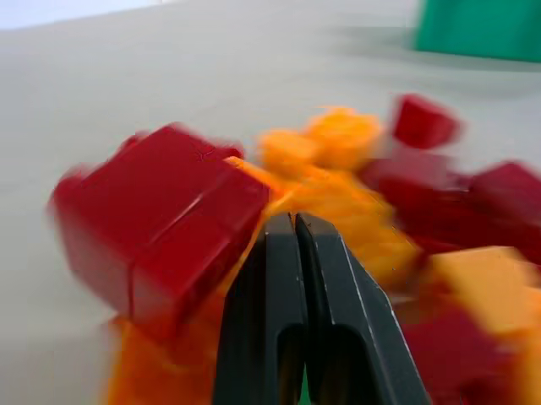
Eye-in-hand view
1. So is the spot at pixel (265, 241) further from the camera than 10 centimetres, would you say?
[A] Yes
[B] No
[B]
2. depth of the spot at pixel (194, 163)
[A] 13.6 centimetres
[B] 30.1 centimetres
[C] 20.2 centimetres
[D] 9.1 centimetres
[D]
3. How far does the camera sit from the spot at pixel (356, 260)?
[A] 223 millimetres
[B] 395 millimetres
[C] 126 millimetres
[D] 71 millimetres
[D]
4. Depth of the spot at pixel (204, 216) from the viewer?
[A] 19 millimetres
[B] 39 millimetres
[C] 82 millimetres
[C]
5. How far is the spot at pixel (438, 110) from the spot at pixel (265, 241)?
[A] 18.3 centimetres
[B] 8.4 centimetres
[A]
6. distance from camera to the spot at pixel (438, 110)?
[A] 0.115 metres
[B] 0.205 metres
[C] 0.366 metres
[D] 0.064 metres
[B]
